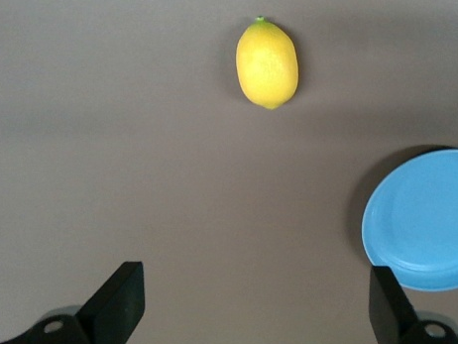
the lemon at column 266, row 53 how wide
roughly 2.4 in

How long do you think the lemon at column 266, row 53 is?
roughly 3.4 in

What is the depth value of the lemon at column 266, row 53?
roughly 14.5 in

